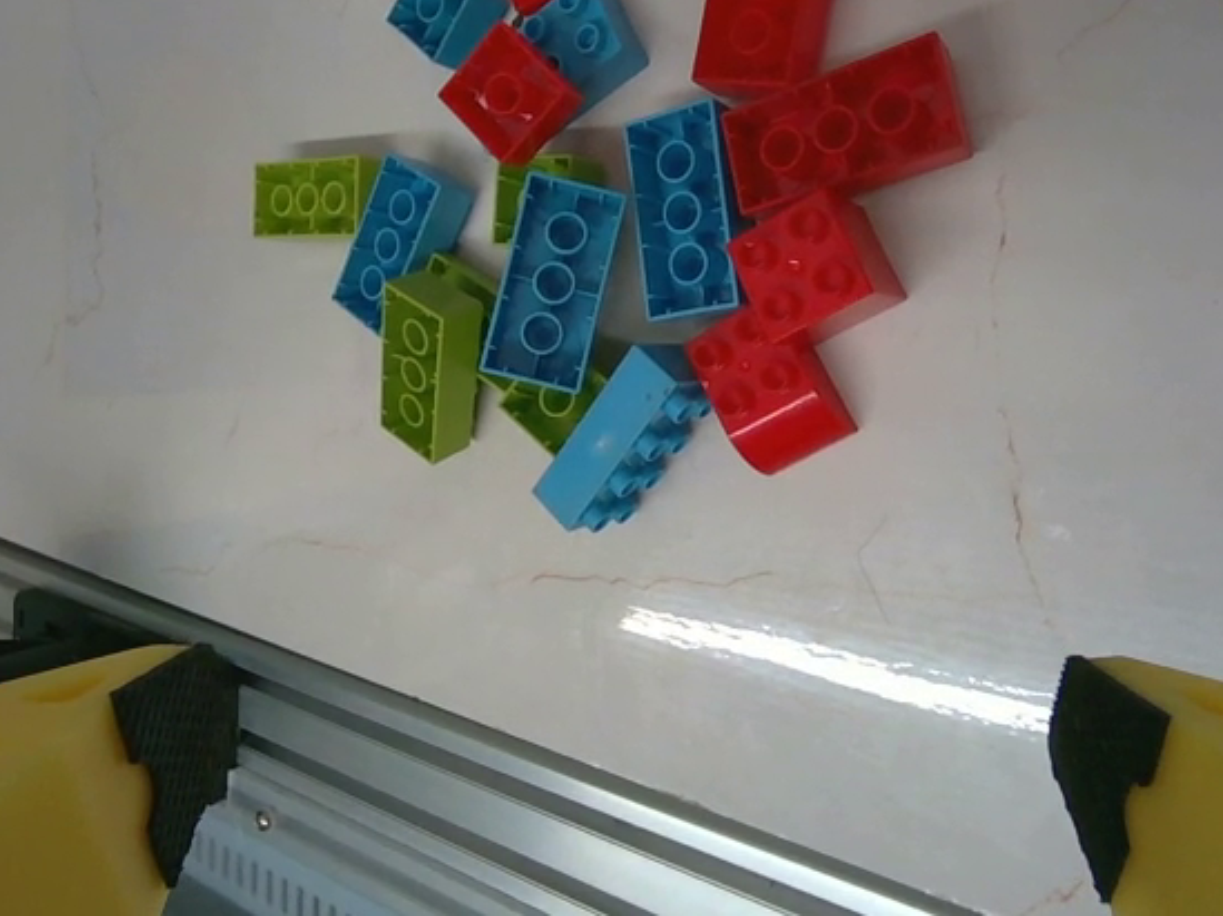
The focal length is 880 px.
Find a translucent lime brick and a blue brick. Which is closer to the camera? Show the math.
Translucent lime brick: at (315, 197), depth ≈ 35.4 cm
Blue brick: at (569, 223), depth ≈ 27.7 cm
Comparison: 27.7 < 35.4
Closer: blue brick
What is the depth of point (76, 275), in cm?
48.8
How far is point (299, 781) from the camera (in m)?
0.405
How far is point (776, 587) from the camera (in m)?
0.280
